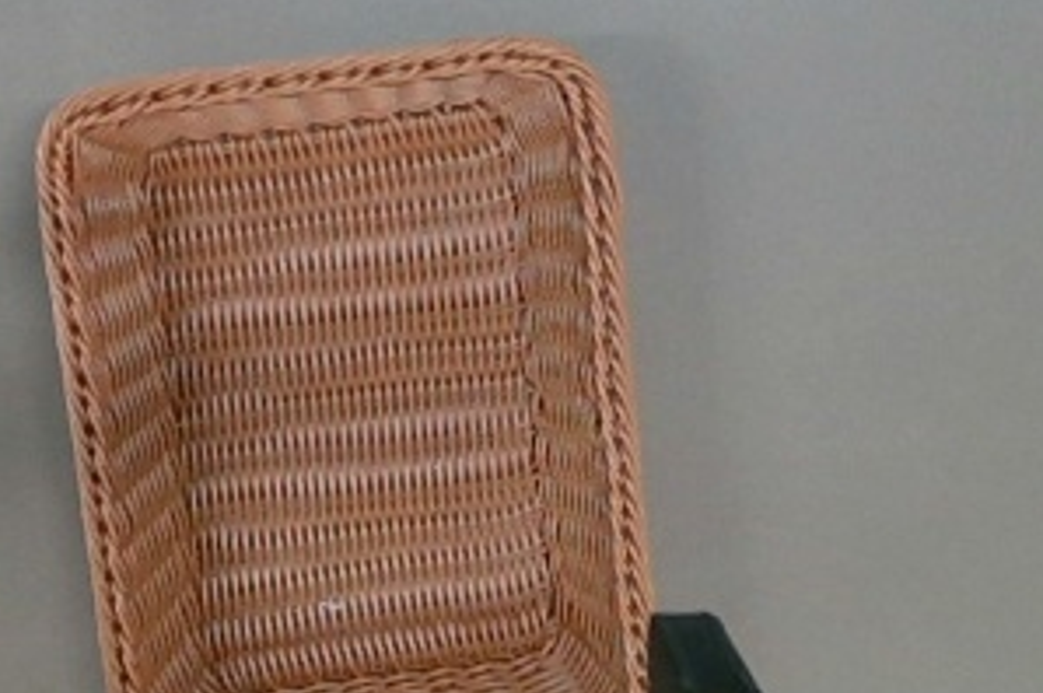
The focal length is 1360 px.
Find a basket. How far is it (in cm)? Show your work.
Location: (344, 316)
Edge pixels: (80, 465), (633, 404)
Span in the image = √((633 − 80)² + (465 − 404)²) = 556 px
Real span ≈ 24.3 cm
Distance = focal length × real span / span in the image = 1360 × 24.3 / 556 = 59.4 cm
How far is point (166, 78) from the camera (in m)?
0.59
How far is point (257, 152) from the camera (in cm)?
63.1
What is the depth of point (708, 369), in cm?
64.1
